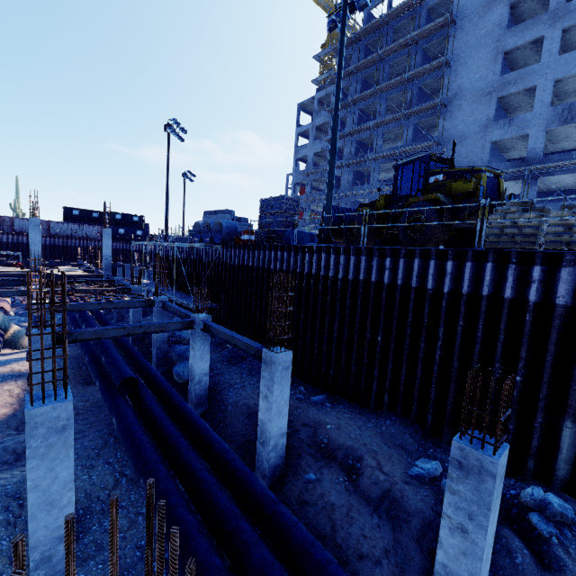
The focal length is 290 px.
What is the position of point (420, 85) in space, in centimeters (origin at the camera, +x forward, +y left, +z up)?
(3359, -1548, 2357)

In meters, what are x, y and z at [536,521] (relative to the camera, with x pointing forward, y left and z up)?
(5.99, -5.18, -4.86)

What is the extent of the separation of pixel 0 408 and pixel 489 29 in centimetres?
4590

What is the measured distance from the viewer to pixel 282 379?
8.03 m

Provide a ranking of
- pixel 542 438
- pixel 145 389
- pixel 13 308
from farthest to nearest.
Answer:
pixel 13 308, pixel 145 389, pixel 542 438

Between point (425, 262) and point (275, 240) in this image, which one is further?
point (275, 240)

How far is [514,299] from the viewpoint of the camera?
7508mm

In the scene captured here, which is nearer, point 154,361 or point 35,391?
point 35,391

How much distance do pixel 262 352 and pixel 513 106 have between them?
3767 centimetres

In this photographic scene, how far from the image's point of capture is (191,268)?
74.8 ft

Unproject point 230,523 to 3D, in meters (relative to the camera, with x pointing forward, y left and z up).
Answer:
(5.87, 1.17, -4.80)

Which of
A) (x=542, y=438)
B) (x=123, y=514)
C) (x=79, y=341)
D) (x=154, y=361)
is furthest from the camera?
(x=154, y=361)

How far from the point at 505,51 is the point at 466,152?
8.88 m

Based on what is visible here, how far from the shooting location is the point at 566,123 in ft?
77.8

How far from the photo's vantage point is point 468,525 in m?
4.36

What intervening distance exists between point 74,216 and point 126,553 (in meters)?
57.4

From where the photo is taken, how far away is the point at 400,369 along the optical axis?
9.85m

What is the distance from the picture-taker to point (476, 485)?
4270 millimetres

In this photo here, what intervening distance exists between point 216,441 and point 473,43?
133 feet

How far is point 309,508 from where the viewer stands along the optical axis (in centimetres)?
744

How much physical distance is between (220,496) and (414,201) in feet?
39.0

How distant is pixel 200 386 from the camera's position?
11953mm

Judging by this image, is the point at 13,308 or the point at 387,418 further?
the point at 13,308
